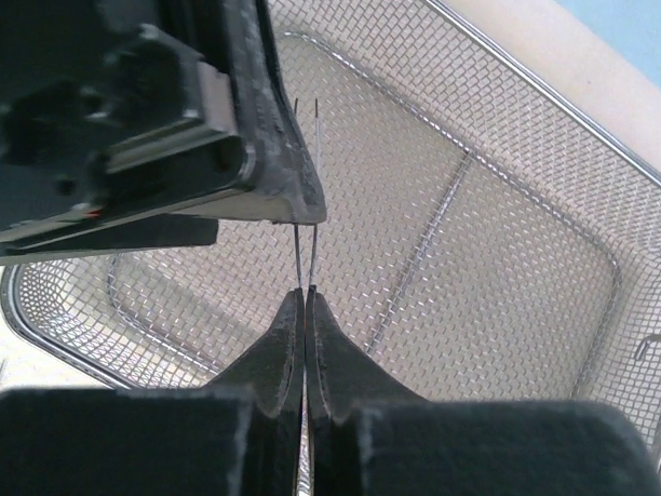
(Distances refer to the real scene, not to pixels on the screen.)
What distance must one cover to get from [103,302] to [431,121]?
23.6cm

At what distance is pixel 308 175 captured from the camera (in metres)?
0.14

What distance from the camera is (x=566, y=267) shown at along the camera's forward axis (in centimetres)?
33.9

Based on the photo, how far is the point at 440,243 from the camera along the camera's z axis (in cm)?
31.3

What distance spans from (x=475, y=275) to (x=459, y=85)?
0.12 metres

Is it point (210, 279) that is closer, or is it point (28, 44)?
point (28, 44)

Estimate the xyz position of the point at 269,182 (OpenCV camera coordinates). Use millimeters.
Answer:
(-10, -11, 77)

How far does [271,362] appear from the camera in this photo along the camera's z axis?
0.09 meters

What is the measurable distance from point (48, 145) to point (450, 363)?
0.28m

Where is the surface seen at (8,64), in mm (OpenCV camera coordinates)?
(-44, -25, 60)

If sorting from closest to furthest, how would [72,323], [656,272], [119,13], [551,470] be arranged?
[551,470], [119,13], [72,323], [656,272]

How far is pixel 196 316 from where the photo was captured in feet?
0.86

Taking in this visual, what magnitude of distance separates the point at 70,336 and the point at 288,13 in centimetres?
23.2

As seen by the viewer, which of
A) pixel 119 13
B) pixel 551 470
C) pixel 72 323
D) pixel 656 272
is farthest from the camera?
pixel 656 272

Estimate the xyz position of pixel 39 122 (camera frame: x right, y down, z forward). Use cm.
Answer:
(-4.2, -1.8, 6.4)

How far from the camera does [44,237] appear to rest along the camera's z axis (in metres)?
0.09

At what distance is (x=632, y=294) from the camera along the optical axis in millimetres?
348

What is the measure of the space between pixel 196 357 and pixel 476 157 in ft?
0.74

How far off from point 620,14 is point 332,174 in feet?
0.94

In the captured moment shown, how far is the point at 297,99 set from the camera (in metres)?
0.29

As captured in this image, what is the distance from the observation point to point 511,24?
0.35 metres

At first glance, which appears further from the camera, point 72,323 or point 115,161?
point 72,323

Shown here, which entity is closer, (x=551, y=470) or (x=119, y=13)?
(x=551, y=470)
